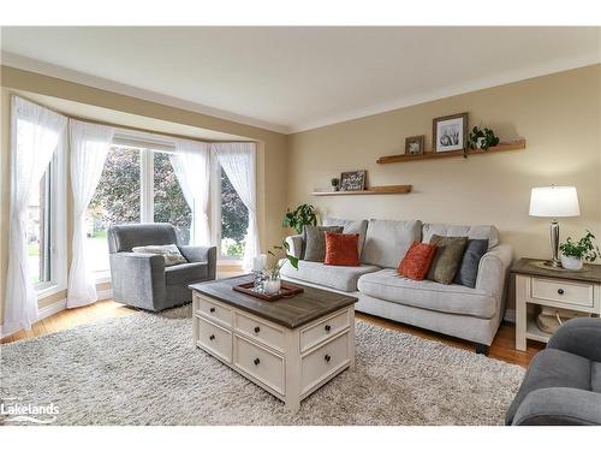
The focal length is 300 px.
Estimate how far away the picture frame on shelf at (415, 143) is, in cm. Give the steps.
Edge pixels: (404, 144), (424, 144)
True size ~ 23.0 cm
Apparent size = 424 - 404 = 20 px
Depth = focal length * true size / apparent size = 300 * 23.0 / 20 = 345.0 cm
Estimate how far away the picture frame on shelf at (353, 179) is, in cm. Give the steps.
Edge pixels: (339, 180), (367, 180)
True size ~ 37.9 cm
Apparent size = 367 - 339 = 28 px
Depth = focal length * true size / apparent size = 300 * 37.9 / 28 = 406.1 cm
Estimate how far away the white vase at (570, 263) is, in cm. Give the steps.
Edge pixels: (560, 261), (583, 264)
True size ~ 18.1 cm
Apparent size = sqrt((583 - 560)**2 + (264 - 261)**2) = 23 px
Depth = focal length * true size / apparent size = 300 * 18.1 / 23 = 236.1 cm
